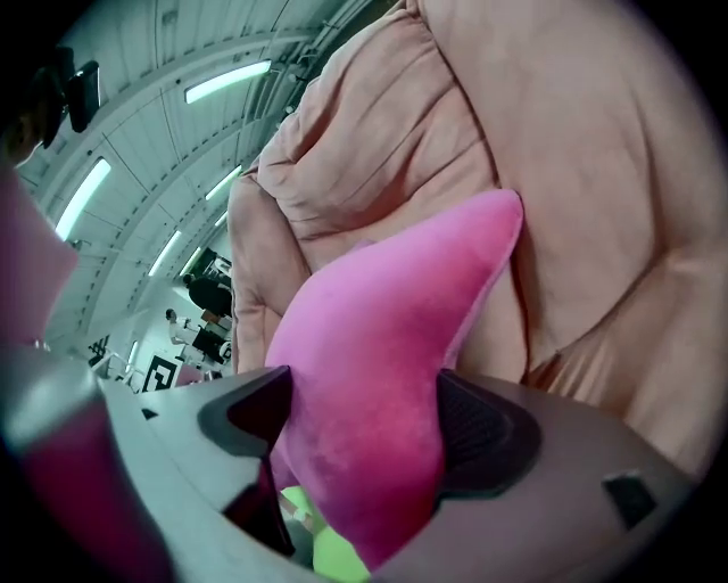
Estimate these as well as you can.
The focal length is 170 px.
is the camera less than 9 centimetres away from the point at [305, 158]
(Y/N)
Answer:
N
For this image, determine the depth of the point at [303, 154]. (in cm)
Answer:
19.9 centimetres
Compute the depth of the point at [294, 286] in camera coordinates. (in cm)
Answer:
32.5 centimetres
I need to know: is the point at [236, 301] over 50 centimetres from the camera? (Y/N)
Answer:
N
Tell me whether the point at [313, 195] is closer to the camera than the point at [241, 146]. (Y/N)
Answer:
Y
